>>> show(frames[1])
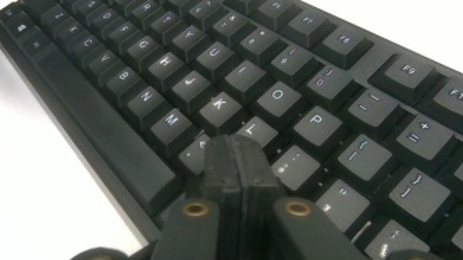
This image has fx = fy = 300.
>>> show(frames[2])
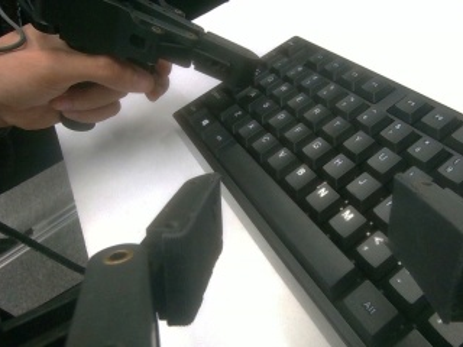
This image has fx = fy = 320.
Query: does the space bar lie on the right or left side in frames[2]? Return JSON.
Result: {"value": "right"}
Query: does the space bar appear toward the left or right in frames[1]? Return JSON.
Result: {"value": "left"}
